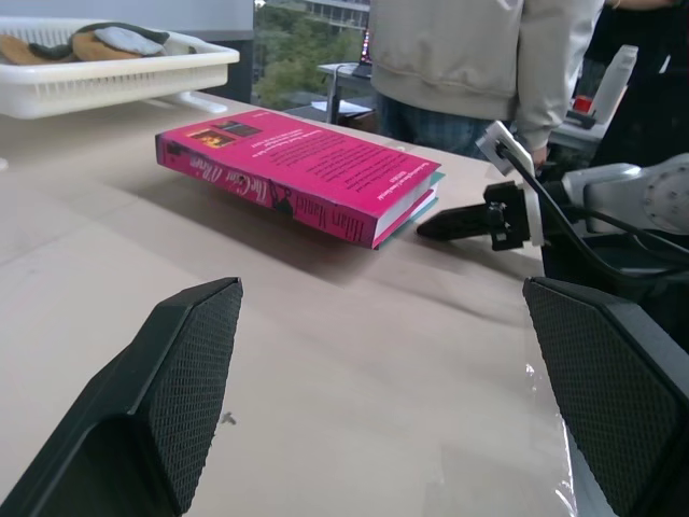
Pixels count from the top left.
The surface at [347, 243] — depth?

About 0.399 m.

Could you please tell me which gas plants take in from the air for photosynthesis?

Plants take in carbon dioxide for photosynthesis.

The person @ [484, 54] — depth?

About 0.819 m.

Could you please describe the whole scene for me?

A pale tabletop holds a thick pink book, with a white plastic container behind it on the left and a robot arm reaching in from the right. Someone in a light sweatshirt and jeans stands on the far side of the table. Greenery and a building can be seen through a window in the background.

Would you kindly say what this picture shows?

A thick bright pink book lies on a pale table, with black gripper fingers in the foreground and a robot arm to the right.

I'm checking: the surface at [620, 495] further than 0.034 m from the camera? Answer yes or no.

Yes.

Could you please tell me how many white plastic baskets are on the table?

Just one.

